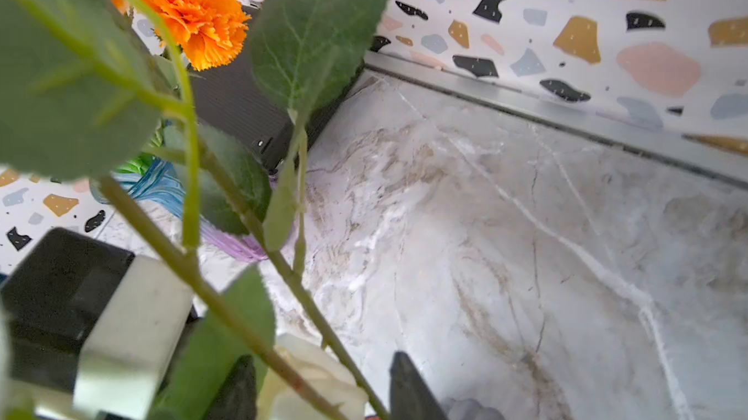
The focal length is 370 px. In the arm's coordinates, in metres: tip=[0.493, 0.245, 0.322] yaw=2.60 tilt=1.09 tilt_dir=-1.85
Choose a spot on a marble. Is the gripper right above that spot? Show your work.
Marble: at (608, 294)
Going straight down, the gripper lands at: (478, 402)
Offset right in the picture: about 0.119 m
Offset up in the picture: about 0.073 m
Picture right, in the arm's axes = (cos(yaw), sin(yaw)) = (cos(2.60), sin(2.60)) = (-0.857, 0.516)
Picture up, in the arm's axes = (-sin(yaw), cos(yaw)) = (-0.516, -0.857)
Move = offset right * picture right + offset up * picture up = 0.119 * (-0.857, 0.516) + 0.073 * (-0.516, -0.857) = (-0.140, -0.001) m
Goal = tip + move = (0.493, 0.245) + (-0.140, -0.001) = (0.353, 0.244) m
Length of the move = sqrt((-0.140)^2 + (-0.001)^2) = 0.140 m
Lined up (within 0.02 m)? 0.140 >= 0.02, so no
